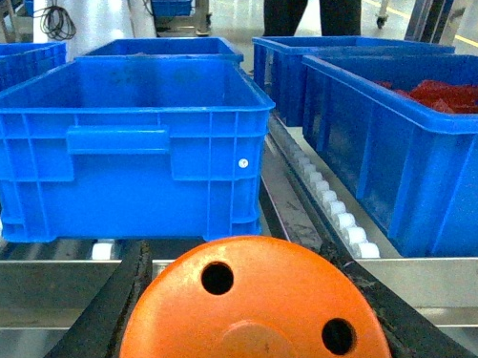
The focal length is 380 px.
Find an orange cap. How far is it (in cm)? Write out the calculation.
Position in the image: (251, 326)
Endpoints: (128, 326), (379, 326)
Span in the image = 379 - 128 = 251 px
True span ≈ 4.4 cm
Distance = focal length × true span / span in the image = 380 × 4.4 / 251 = 6.7 cm
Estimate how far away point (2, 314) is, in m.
0.46
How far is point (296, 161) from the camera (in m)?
0.71
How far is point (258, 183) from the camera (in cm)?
43.4
